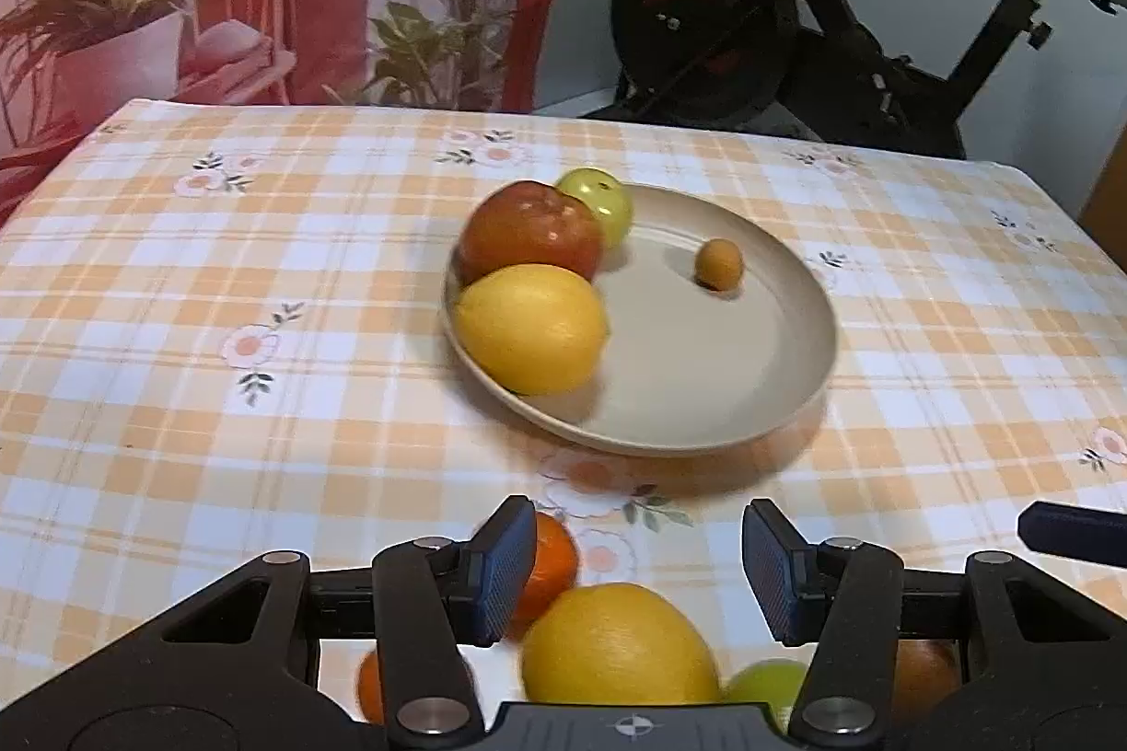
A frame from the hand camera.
Of the yellow lemon at pixel (535, 327) and the exercise bike at pixel (714, 44), which lies nearer to the camera?
yellow lemon
How much jaw opening does the yellow lemon at pixel (535, 327) require in cm? Just the number.
6.3
Would you say the green apple at pixel (596, 181) or the dark red apple at pixel (524, 223) is farther from the camera?
green apple
If I'm looking through this camera, how far away is the plate at pixel (698, 372) in cm? Just the number.
33.0
